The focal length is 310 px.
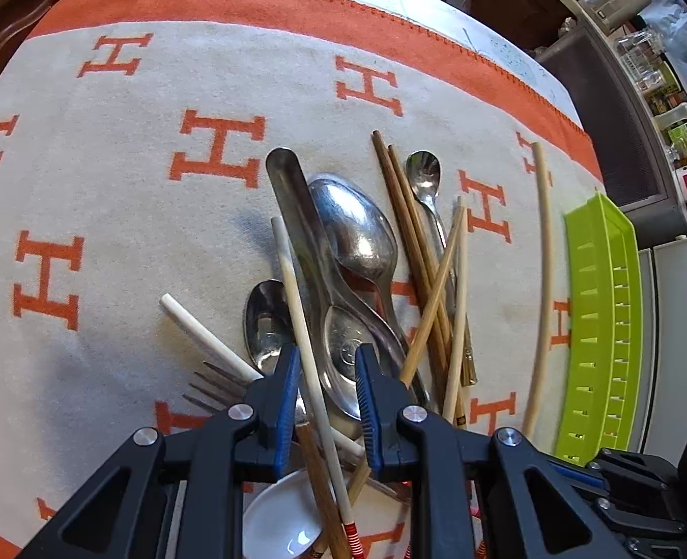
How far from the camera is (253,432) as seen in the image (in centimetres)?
7.4

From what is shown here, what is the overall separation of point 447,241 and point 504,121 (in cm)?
15.3

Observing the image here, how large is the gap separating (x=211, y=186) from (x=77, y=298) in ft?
0.281

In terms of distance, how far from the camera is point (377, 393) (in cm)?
9.1

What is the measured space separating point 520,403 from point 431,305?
11.6cm

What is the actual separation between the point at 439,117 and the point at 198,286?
0.630 feet

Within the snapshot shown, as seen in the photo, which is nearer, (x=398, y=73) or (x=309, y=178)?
(x=309, y=178)

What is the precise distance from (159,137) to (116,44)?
0.101 metres

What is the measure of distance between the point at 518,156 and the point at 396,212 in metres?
0.153

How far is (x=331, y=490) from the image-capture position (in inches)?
4.63

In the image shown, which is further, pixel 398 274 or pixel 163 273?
pixel 398 274

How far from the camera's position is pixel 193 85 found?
138mm

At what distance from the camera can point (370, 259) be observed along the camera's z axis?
0.150 m

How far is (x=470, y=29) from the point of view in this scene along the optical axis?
26.2 cm

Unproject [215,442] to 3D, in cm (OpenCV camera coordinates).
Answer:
(-3.1, 4.0, 6.4)

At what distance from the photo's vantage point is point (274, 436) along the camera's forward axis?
7.2cm

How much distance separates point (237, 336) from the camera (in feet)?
0.434

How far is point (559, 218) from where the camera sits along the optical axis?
0.237m

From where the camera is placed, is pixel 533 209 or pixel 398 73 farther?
pixel 533 209

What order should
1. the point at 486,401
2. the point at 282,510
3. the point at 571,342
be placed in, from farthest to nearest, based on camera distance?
the point at 571,342 > the point at 486,401 > the point at 282,510

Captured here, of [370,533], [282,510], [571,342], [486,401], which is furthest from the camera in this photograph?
[571,342]

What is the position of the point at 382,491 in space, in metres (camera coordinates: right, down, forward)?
(0.024, 0.117, 0.145)

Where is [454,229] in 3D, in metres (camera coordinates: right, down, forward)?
(0.068, -0.030, 0.182)
